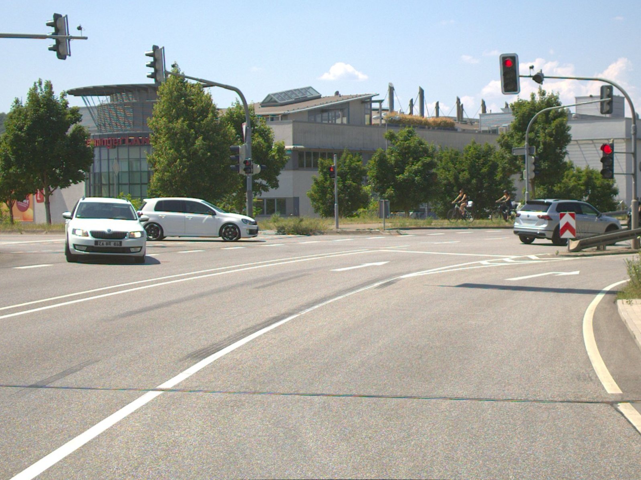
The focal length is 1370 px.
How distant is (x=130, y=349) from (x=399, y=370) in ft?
10.2

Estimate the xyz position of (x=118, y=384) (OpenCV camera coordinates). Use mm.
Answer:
(-1742, 1244, 11877)

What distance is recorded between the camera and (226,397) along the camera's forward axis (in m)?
11.2

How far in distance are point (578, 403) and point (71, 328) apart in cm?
752

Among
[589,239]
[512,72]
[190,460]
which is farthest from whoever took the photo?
[512,72]

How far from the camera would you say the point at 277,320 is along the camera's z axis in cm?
1840

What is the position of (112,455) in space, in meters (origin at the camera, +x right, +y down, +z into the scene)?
(-1.29, 1.33, 8.54)

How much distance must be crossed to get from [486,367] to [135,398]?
401 cm

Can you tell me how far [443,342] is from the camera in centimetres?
1584

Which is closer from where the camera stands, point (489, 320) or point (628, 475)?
point (628, 475)

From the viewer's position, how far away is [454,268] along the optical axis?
33.0 meters

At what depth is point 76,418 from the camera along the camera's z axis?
9981mm

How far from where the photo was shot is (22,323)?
670 inches

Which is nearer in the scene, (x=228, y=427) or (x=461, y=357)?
(x=228, y=427)

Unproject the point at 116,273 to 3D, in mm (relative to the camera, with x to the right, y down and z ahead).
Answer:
(-4058, 665, 27403)

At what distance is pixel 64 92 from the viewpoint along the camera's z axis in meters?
75.4

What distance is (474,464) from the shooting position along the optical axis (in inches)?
329

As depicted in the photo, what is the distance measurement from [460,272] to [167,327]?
15138 millimetres

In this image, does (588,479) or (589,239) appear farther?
(589,239)

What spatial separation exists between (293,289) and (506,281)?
5985 mm

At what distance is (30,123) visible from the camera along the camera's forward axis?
75.1 metres

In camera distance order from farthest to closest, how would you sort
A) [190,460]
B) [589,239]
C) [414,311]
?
[589,239] > [414,311] > [190,460]

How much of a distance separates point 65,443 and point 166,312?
400 inches
